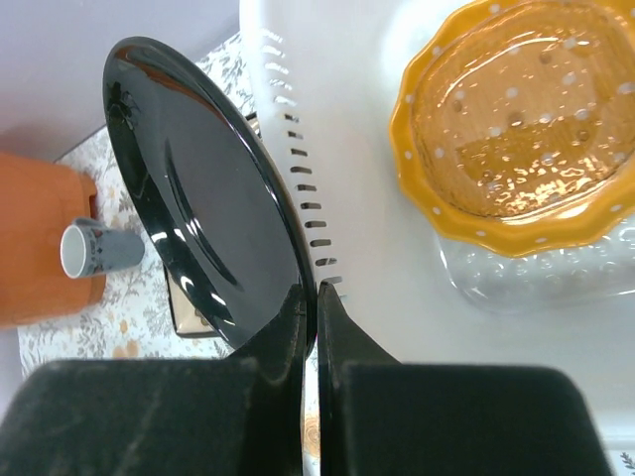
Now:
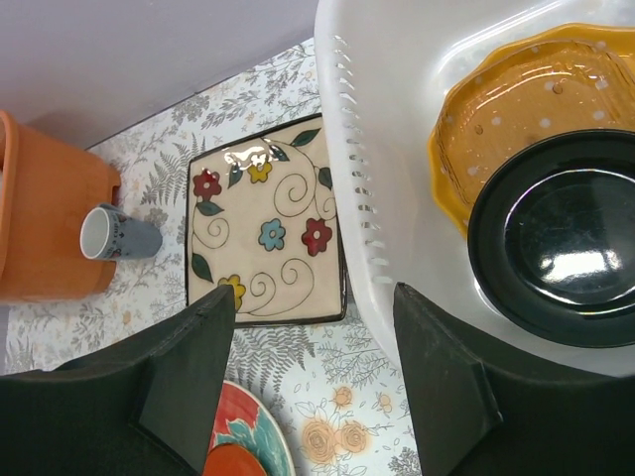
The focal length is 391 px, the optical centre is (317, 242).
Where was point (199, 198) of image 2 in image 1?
hidden
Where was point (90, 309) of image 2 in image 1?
[89, 320]
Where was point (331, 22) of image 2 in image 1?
[257, 15]
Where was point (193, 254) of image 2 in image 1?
hidden
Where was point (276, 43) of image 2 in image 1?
[223, 27]
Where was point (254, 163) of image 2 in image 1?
hidden
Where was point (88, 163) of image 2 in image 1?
[59, 176]
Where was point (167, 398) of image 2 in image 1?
on the gripper
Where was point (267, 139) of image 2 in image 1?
hidden
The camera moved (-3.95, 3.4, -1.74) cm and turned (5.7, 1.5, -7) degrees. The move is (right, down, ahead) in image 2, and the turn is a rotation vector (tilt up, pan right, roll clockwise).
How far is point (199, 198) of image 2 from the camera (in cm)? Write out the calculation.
Same point in image 1: hidden, so can't triangulate
Estimated depth ≈ 47.7 cm
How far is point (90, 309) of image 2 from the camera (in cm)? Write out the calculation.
Same point in image 1: (89, 320)
Lens distortion: small
Corrected for the turn = (89, 320) rotated by (-5.7, -1.5, 7) degrees = (59, 332)
Parallax in x = 59 − 90 = -31 px
Pixels from centre = 59 − 317 = -258 px
Depth = (focal length × move right − pixels from centre × move ahead) ÷ parallax = (391 × (-3.95) − (-258) × (-1.74)) ÷ (-31) = (-1544.45 − 448.92) ÷ (-31) = -1993.37 ÷ (-31) = 64.3 cm
